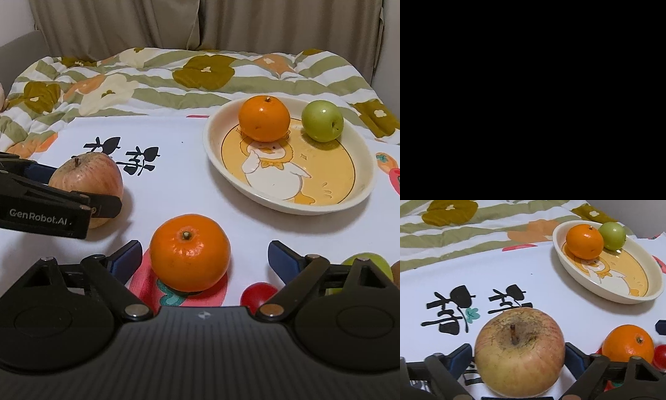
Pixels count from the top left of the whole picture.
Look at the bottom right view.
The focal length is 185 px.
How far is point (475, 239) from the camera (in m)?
0.60
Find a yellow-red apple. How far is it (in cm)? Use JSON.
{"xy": [519, 353], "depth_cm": 11.6}
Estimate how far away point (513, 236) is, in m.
0.61
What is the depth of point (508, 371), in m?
0.11
